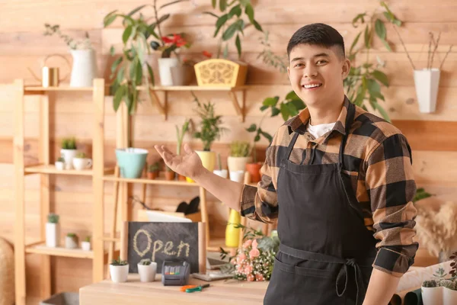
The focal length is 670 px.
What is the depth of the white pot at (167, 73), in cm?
384.0
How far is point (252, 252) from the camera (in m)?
2.488
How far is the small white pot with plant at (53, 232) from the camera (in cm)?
416.0
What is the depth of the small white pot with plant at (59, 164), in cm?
410.9
